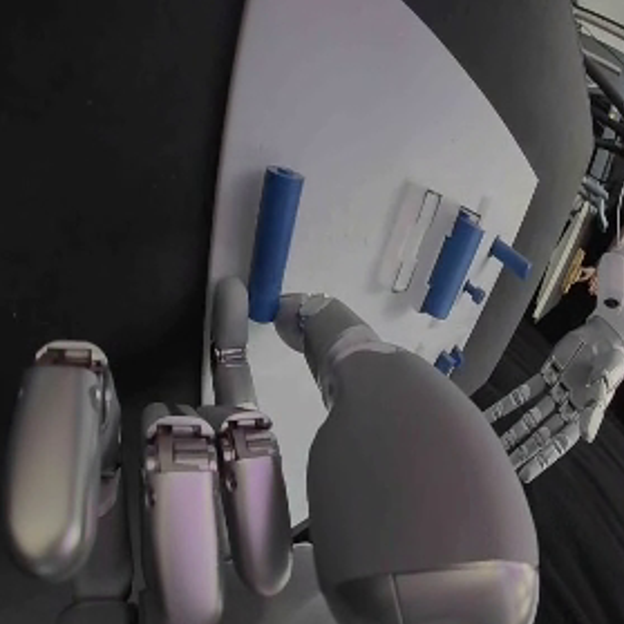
From the camera's viewpoint, the closer of pixel (164,171) and pixel (542,522) is pixel (164,171).
From where the picture was taken, pixel (468,70) is about 15.8 cm away.
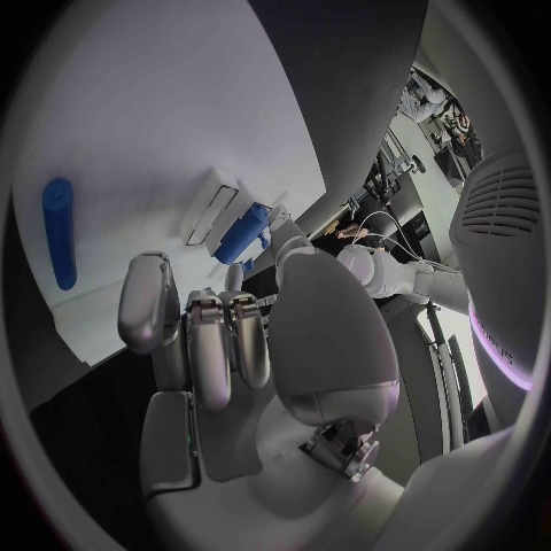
From the camera's viewpoint, the closer of pixel (341,155) and pixel (192,170) is pixel (192,170).
From where the picture was taken, pixel (365,255) is about 32.2 cm away.
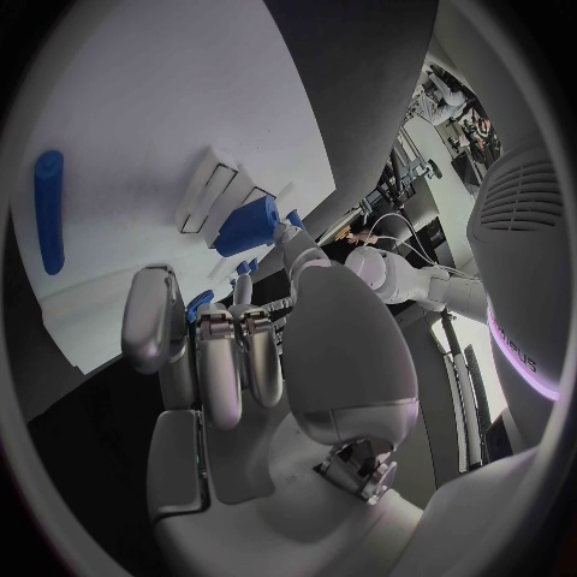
From the camera's viewpoint, the closer of pixel (204,272) and pixel (173,206) is pixel (173,206).
From where the picture was taken, pixel (235,176) is about 9.8 cm away.
